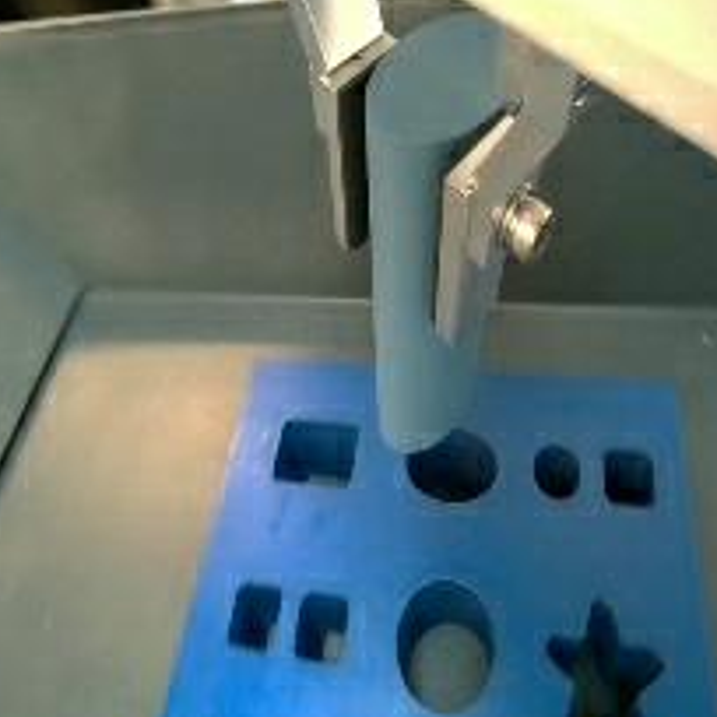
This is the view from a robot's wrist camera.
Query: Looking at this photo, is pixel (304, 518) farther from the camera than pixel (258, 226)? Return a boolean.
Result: False
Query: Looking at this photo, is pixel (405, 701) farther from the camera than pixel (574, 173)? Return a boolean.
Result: False
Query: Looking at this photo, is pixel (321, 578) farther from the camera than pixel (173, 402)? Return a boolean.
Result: False
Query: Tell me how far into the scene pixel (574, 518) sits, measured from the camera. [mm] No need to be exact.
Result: 250
